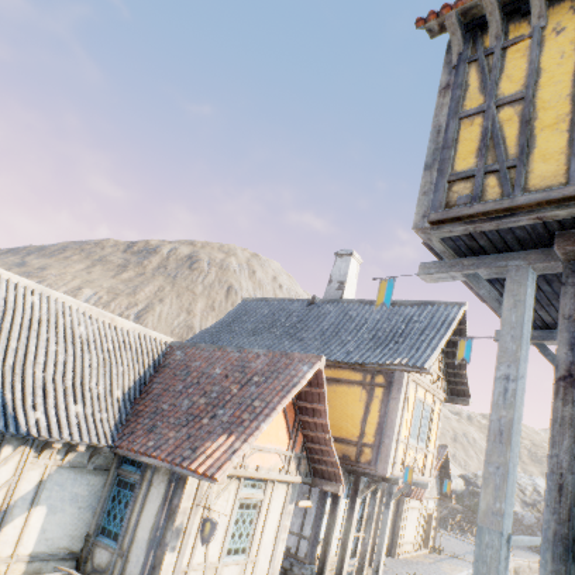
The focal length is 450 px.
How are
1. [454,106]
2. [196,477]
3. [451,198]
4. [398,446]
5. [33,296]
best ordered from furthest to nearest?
[398,446] → [33,296] → [196,477] → [454,106] → [451,198]

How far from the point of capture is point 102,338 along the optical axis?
39.4 ft

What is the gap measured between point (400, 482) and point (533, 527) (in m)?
32.1

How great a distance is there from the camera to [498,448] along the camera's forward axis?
14.1 feet

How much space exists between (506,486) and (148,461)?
7362mm

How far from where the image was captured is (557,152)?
4.34 m

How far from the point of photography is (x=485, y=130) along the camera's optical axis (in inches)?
200

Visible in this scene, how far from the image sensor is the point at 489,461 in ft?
14.1

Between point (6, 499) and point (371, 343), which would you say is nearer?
point (6, 499)

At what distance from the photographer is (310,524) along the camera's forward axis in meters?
13.3

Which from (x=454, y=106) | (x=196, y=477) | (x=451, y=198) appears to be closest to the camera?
(x=451, y=198)

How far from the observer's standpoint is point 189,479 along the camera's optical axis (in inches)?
361

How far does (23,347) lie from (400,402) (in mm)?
9472

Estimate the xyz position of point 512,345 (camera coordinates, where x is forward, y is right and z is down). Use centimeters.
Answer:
(462, 246, 65)

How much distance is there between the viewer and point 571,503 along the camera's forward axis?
365 cm

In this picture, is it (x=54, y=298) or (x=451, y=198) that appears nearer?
(x=451, y=198)

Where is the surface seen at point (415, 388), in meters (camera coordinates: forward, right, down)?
(13.65, 4.07, 3.21)

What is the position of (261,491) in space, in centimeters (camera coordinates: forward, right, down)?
(1085, -58, 501)

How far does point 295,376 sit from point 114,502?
4671 millimetres

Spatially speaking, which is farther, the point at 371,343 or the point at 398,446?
the point at 371,343

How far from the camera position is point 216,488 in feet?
31.9

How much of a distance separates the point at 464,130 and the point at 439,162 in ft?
1.61

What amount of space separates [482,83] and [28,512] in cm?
1072
